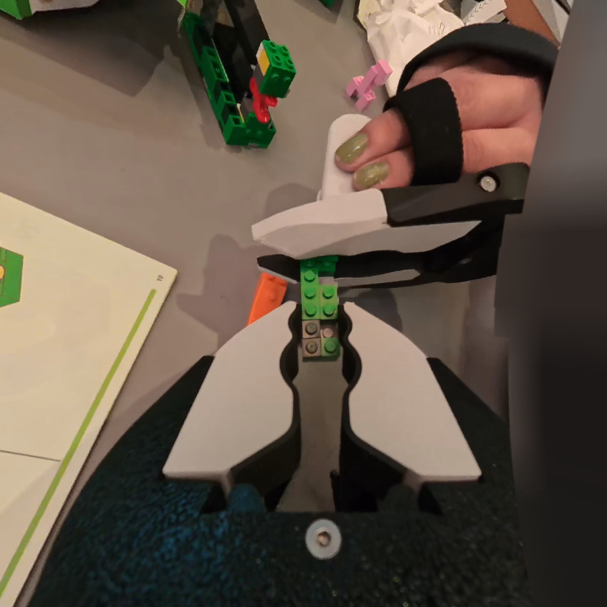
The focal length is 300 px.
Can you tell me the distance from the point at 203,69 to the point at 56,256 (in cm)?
15.8

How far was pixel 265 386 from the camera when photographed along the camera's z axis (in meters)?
0.083

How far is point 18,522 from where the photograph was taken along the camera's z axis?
0.363ft

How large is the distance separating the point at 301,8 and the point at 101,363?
1.197 feet

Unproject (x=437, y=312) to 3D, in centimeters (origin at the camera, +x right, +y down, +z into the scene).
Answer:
(12.5, 0.9, 27.6)

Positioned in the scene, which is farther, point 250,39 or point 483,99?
point 250,39

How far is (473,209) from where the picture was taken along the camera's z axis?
112 millimetres

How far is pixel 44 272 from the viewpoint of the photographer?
0.142 meters

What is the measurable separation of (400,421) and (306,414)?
118 mm

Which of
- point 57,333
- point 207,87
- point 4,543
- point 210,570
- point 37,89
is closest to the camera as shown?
point 210,570

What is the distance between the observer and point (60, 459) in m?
0.122

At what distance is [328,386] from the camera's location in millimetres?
194

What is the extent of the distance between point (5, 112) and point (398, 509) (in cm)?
22.8

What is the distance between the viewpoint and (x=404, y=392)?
7.9 cm

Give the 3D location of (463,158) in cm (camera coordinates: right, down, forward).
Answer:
(6.2, -5.5, 11.9)

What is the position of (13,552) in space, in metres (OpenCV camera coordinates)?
(-0.102, 0.089, 0.107)

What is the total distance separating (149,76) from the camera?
0.674 ft

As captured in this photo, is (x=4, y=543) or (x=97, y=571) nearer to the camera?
(x=97, y=571)

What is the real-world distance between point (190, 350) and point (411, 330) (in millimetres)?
174

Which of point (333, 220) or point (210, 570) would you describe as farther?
point (333, 220)

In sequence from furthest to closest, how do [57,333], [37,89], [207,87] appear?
1. [207,87]
2. [37,89]
3. [57,333]

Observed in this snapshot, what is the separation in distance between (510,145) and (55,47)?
0.235 meters

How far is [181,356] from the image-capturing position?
0.159 m
